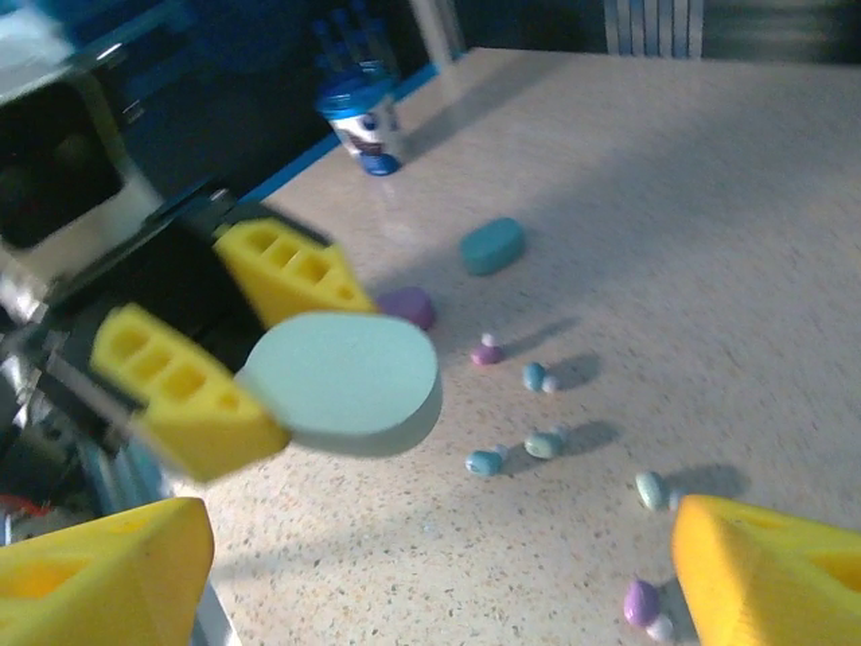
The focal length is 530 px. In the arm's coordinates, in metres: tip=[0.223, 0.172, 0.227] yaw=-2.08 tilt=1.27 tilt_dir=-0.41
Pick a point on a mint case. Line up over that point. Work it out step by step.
Mint case: pixel (343, 381)
Spot straight below the gripper: below the image
Error right in the image: about -0.033 m
Error up in the image: about 0.054 m
Image right, in the arm's axes = (cos(yaw), sin(yaw)) = (cos(-2.08), sin(-2.08)) = (-0.487, -0.873)
Image up, in the arm's axes = (-sin(yaw), cos(yaw)) = (0.873, -0.487)
Move = error right * image right + error up * image up = -0.033 * (-0.487, -0.873) + 0.054 * (0.873, -0.487) = (0.063, 0.003) m
Target = tip + move = (0.223, 0.172) + (0.063, 0.003) = (0.286, 0.175) m
Distance to move = sqrt(0.063^2 + 0.003^2) = 0.063 m
Lined up before moving (within 0.02 m)? 0.063 >= 0.02, so no
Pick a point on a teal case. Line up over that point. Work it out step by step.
Teal case: pixel (491, 245)
Spot straight below the gripper: below the image
Error right in the image: about -0.011 m
Error up in the image: about 0.333 m
Image right, in the arm's axes = (cos(yaw), sin(yaw)) = (cos(-2.08), sin(-2.08)) = (-0.487, -0.873)
Image up, in the arm's axes = (-sin(yaw), cos(yaw)) = (0.873, -0.487)
Move = error right * image right + error up * image up = -0.011 * (-0.487, -0.873) + 0.333 * (0.873, -0.487) = (0.296, -0.153) m
Target = tip + move = (0.223, 0.172) + (0.296, -0.153) = (0.519, 0.019) m
Distance to move = sqrt(0.296^2 + (-0.153)^2) = 0.333 m
Lined up before moving (within 0.02 m)? 0.333 >= 0.02, so no
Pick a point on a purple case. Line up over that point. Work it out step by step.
Purple case: pixel (406, 307)
Spot straight below the gripper: below the image
Error right in the image: about -0.088 m
Error up in the image: about 0.283 m
Image right, in the arm's axes = (cos(yaw), sin(yaw)) = (cos(-2.08), sin(-2.08)) = (-0.487, -0.873)
Image up, in the arm's axes = (-sin(yaw), cos(yaw)) = (0.873, -0.487)
Move = error right * image right + error up * image up = -0.088 * (-0.487, -0.873) + 0.283 * (0.873, -0.487) = (0.290, -0.061) m
Target = tip + move = (0.223, 0.172) + (0.290, -0.061) = (0.513, 0.111) m
Distance to move = sqrt(0.290^2 + (-0.061)^2) = 0.296 m
Lined up before moving (within 0.02 m)? 0.296 >= 0.02, so no
